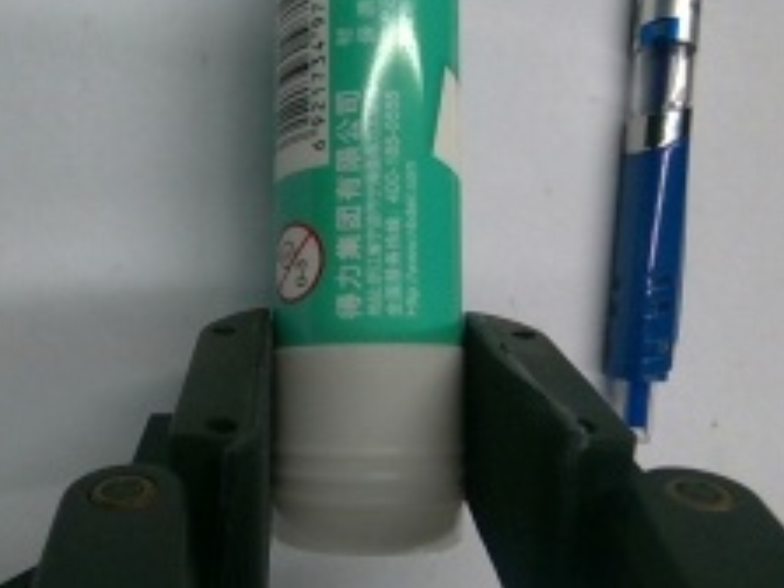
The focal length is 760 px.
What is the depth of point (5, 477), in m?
0.104
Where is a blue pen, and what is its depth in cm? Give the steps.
Pixel: (666, 106)
Opposite edges: (620, 190), (683, 195)
Apparent size = √((683 - 620)² + (195 - 190)²) = 63 px
Physical size ≈ 1.2 cm
Depth = focal length × physical size / apparent size = 760 × 1.2 / 63 = 14.5 cm
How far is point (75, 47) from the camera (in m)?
0.109
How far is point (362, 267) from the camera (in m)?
0.091
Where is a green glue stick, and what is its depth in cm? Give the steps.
Pixel: (369, 313)
Opposite edges: (278, 252), (460, 252)
Apparent size = 460 - 278 = 182 px
Physical size ≈ 2.3 cm
Depth = focal length × physical size / apparent size = 760 × 2.3 / 182 = 9.6 cm
